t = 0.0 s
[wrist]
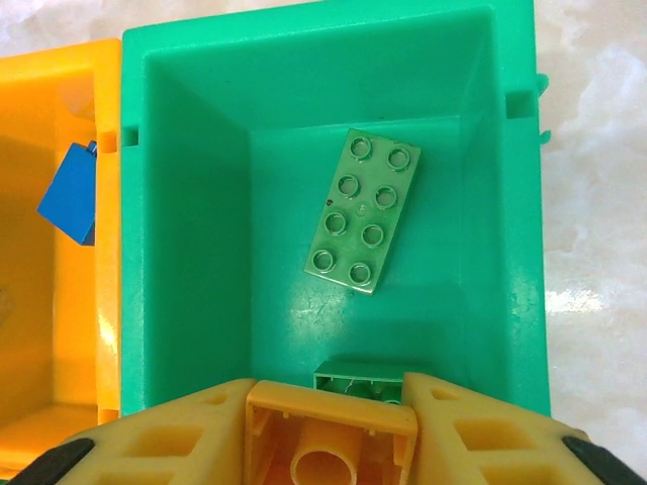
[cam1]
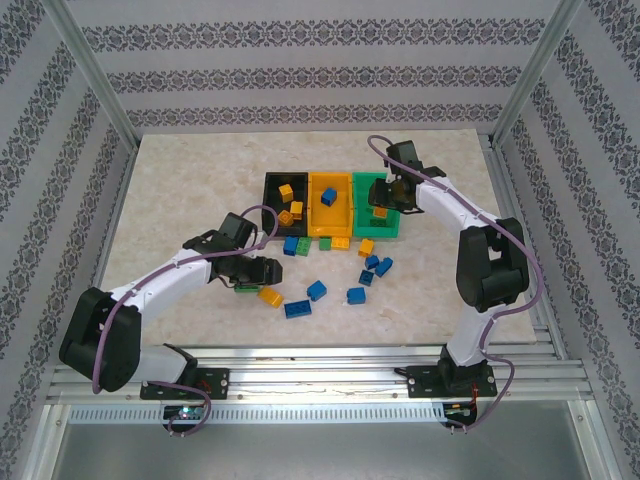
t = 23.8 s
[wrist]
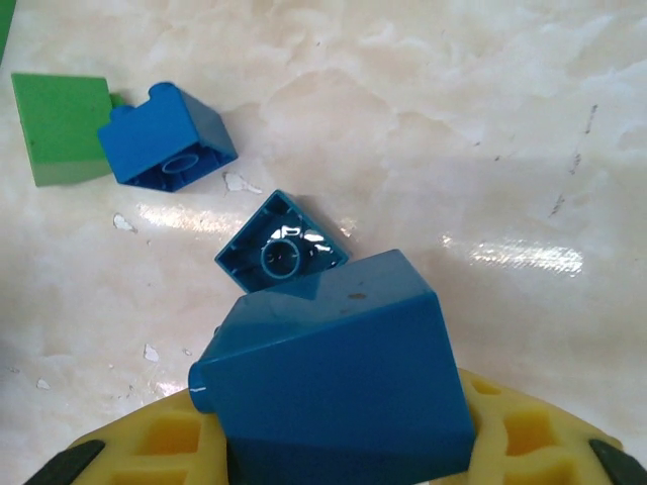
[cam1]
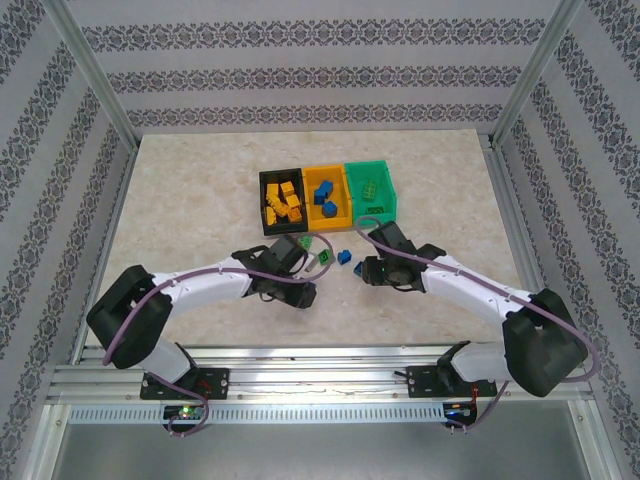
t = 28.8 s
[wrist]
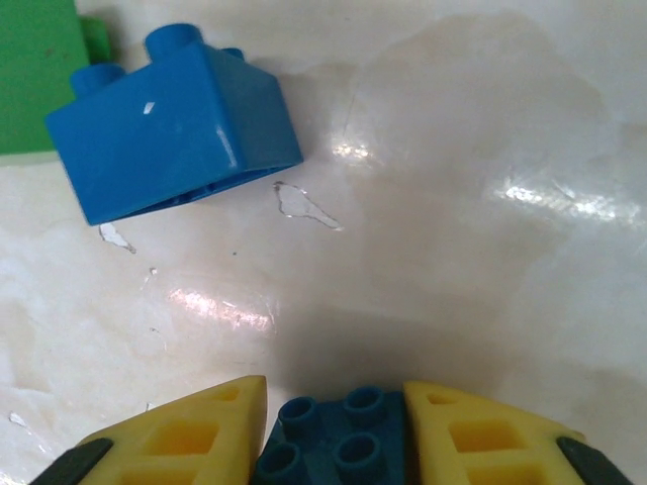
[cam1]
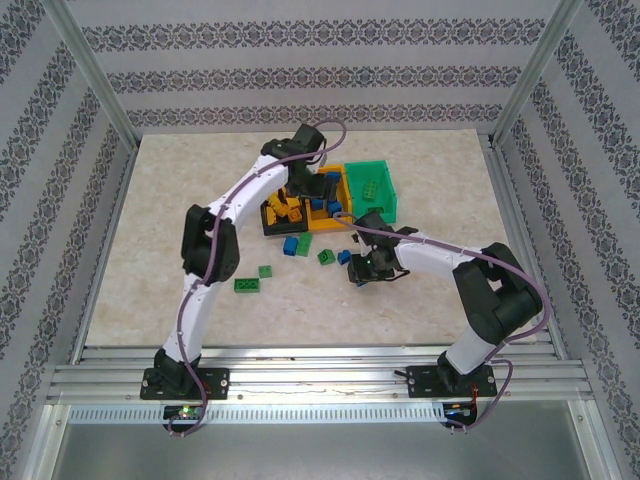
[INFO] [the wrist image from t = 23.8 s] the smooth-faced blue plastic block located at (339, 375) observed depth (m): 0.06
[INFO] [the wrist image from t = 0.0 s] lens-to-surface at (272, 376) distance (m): 0.19
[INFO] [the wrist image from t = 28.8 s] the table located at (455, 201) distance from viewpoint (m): 0.08
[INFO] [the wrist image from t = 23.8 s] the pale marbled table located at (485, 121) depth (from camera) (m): 0.14
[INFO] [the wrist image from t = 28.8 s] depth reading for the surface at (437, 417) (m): 0.07
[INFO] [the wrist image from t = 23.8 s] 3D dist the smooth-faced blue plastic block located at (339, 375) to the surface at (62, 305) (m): 0.16
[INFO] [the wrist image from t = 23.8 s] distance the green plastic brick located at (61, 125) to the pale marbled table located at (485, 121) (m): 0.15
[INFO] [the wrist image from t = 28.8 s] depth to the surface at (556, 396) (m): 0.09
